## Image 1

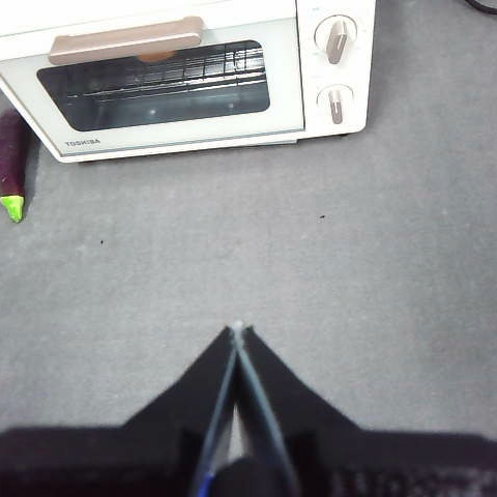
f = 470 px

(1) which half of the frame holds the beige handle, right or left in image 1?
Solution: Left.
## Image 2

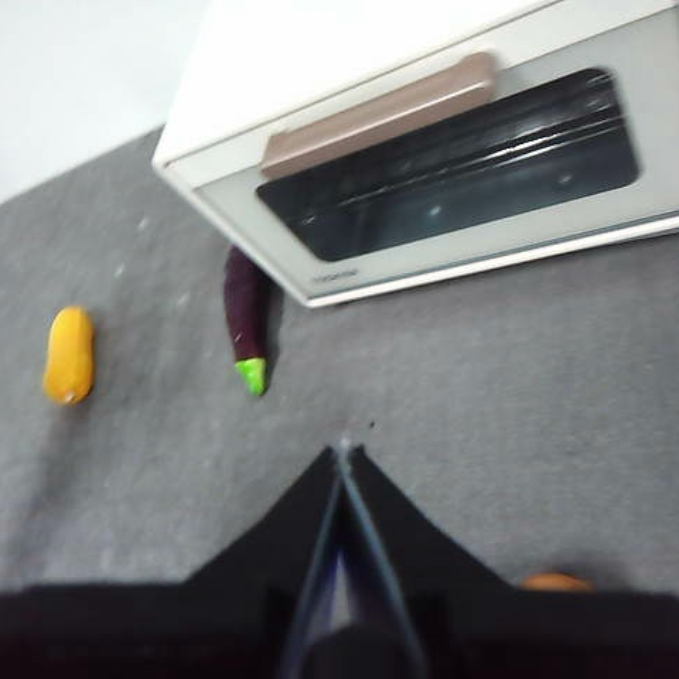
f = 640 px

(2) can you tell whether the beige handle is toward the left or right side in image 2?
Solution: Right.
